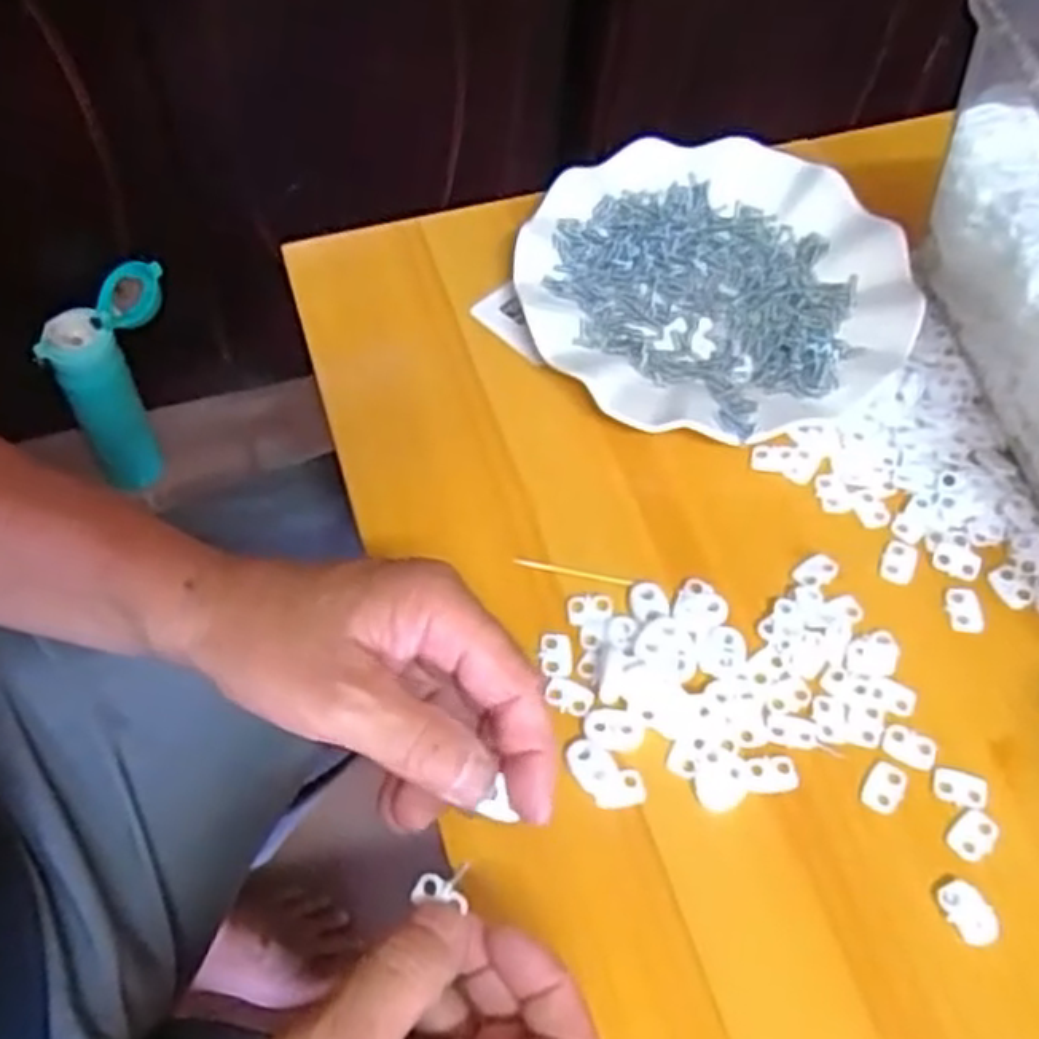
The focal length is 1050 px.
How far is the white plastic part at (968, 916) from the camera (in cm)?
36.9
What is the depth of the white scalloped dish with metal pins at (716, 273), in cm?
51.1
